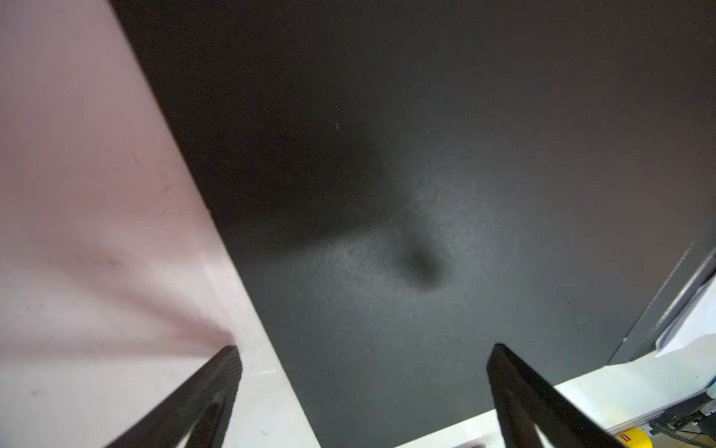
1. How much larger is the depth of the spot at pixel (412, 328) than that of the spot at pixel (531, 143) (millimetres)? Return JSON.
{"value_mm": 34}
2. Where along the depth axis is the spot at pixel (611, 275), counting from the camera (millimetres)? Return JSON.
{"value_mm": 141}
3. farther from camera: the spot at pixel (322, 192) or the spot at pixel (335, 292)? Return JSON.
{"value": "spot at pixel (335, 292)"}
4. how far the spot at pixel (531, 143) from the spot at pixel (412, 328)
Use millimetres. Return JSON.
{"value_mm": 86}
5. Tell me if the table at (97, 232) is beyond 40 millimetres from the camera. Return JSON.
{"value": true}
6. So how far away from us is the spot at pixel (590, 87) in this picture (millimetres)? Return JSON.
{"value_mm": 80}
7. Tell me if the spot at pixel (136, 316) is beyond 170 millimetres from the camera. Return JSON.
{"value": false}
